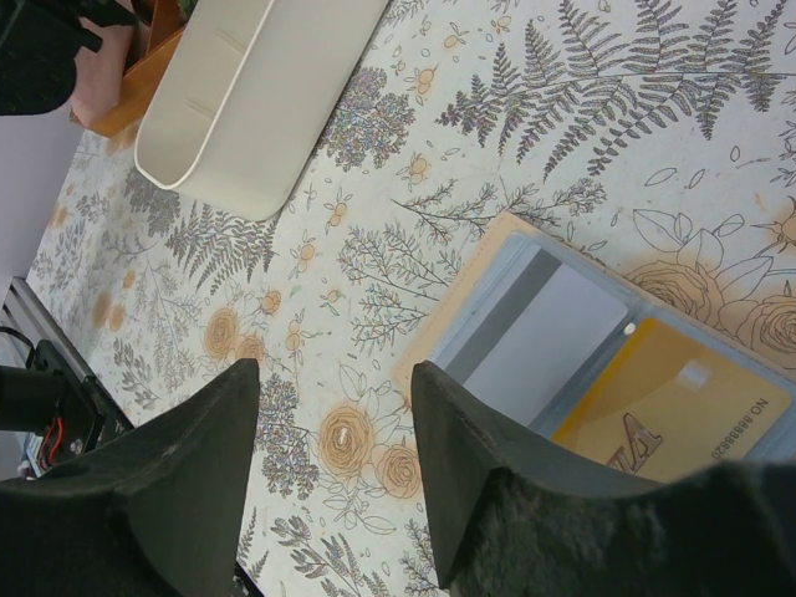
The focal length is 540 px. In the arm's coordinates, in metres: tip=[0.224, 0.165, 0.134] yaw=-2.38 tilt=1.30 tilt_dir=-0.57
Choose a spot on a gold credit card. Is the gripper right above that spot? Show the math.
Gold credit card: pixel (678, 409)
Going straight down, the gripper lands at: (527, 416)
Error right in the image ~ 0.061 m
Error up in the image ~ -0.004 m
Image right, in the arm's axes = (cos(yaw), sin(yaw)) = (cos(-2.38), sin(-2.38)) = (-0.724, -0.690)
Image up, in the arm's axes = (-sin(yaw), cos(yaw)) = (0.690, -0.724)
Move = error right * image right + error up * image up = 0.061 * (-0.724, -0.690) + (-0.004) * (0.690, -0.724) = (-0.047, -0.039) m
New position = tip + move = (0.224, 0.165) + (-0.047, -0.039) = (0.177, 0.126) m
Distance to move = sqrt((-0.047)**2 + (-0.039)**2) = 0.061 m
Lined up (within 0.02 m)? 0.061 >= 0.02, so no
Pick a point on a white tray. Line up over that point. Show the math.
White tray: pixel (268, 52)
Going straight down, the gripper lands at: (527, 416)
Error right in the image ~ -0.101 m
Error up in the image ~ 0.218 m
Image right, in the arm's axes = (cos(yaw), sin(yaw)) = (cos(-2.38), sin(-2.38)) = (-0.724, -0.690)
Image up, in the arm's axes = (-sin(yaw), cos(yaw)) = (0.690, -0.724)
Move = error right * image right + error up * image up = -0.101 * (-0.724, -0.690) + 0.218 * (0.690, -0.724) = (0.224, -0.088) m
New position = tip + move = (0.224, 0.165) + (0.224, -0.088) = (0.448, 0.077) m
Distance to move = sqrt(0.224**2 + (-0.088)**2) = 0.241 m
Lined up to begin with (within 0.02 m)? 0.241 >= 0.02, so no
